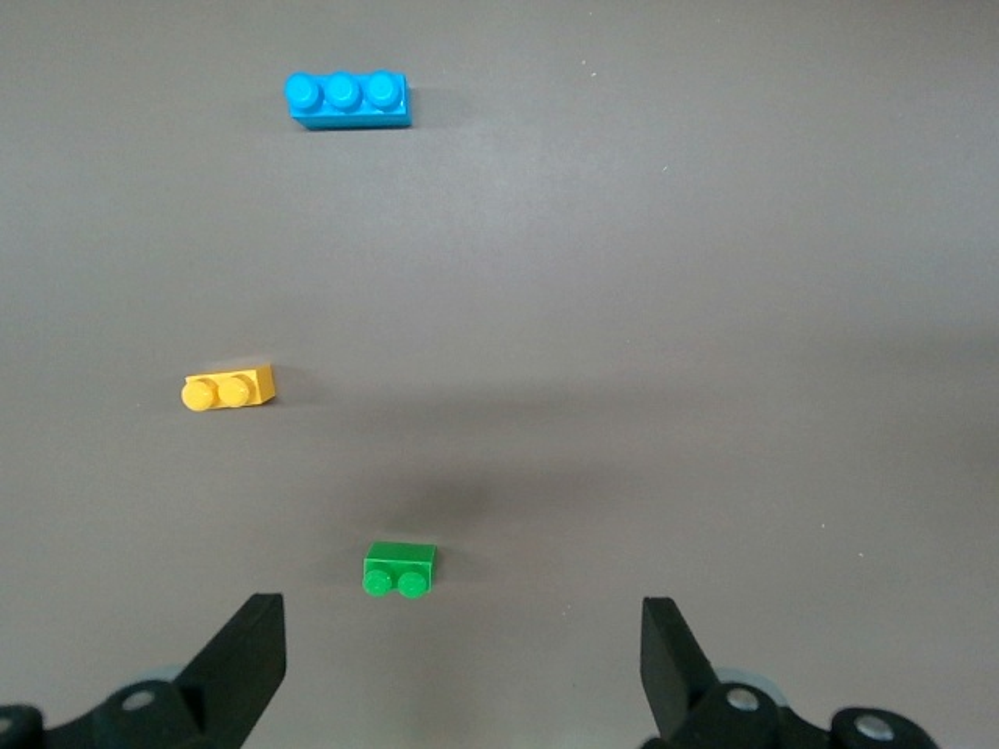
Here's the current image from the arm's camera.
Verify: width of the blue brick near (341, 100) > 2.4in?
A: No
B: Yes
A

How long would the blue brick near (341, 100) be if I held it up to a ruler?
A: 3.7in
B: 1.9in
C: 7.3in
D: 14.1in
A

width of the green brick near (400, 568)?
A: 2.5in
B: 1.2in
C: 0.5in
A

